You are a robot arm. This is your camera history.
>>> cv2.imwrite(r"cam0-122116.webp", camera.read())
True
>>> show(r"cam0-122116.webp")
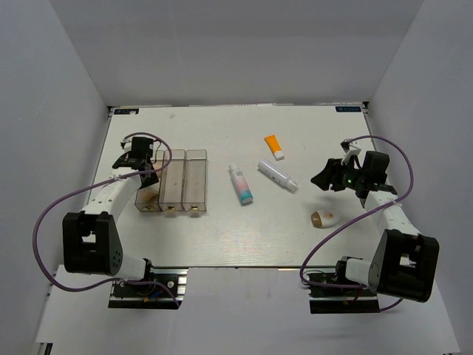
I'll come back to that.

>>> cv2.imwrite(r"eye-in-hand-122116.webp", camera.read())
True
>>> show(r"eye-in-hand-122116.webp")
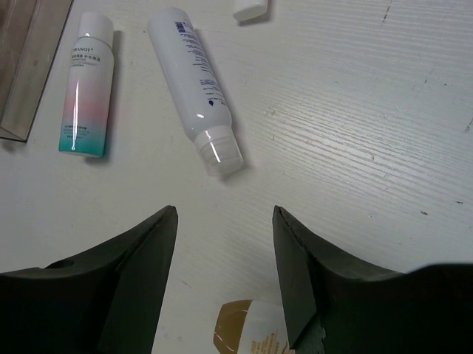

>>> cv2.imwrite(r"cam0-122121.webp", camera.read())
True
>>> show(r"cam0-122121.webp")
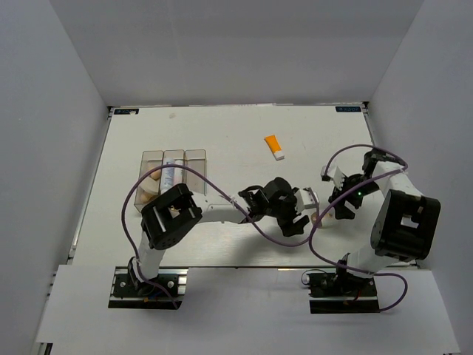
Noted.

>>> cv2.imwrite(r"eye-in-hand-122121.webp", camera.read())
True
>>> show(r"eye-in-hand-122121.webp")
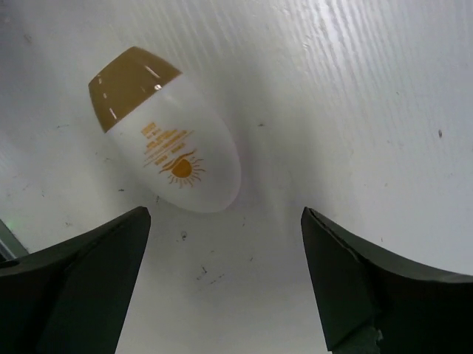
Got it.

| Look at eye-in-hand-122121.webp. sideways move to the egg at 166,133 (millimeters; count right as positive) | -30 |
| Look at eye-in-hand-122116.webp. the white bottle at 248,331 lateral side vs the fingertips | right |
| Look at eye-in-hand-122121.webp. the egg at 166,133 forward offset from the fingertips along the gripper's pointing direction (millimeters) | 32 |
